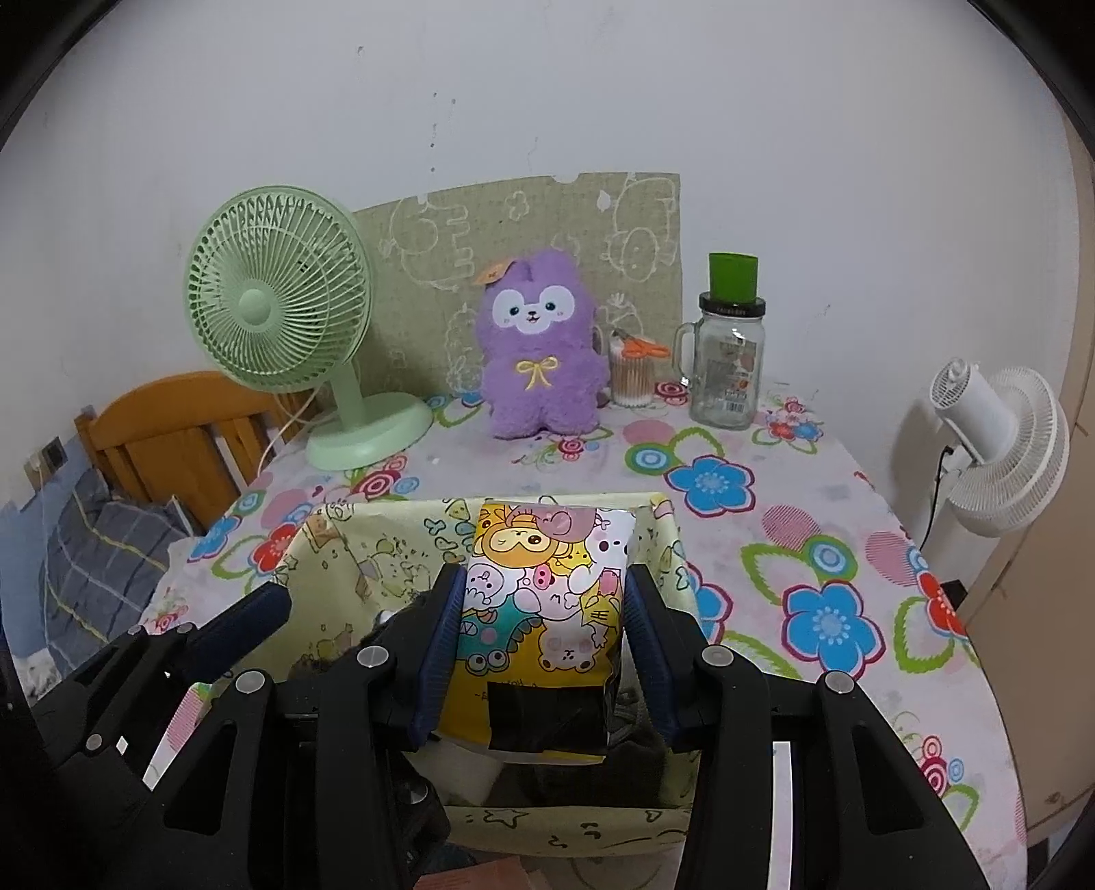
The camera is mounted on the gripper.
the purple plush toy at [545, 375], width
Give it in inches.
4.8 inches
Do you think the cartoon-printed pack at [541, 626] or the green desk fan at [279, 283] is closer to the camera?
The cartoon-printed pack
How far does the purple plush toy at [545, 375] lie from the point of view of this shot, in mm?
426 millimetres
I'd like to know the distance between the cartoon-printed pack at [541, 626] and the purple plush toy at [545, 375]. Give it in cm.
35.0 centimetres
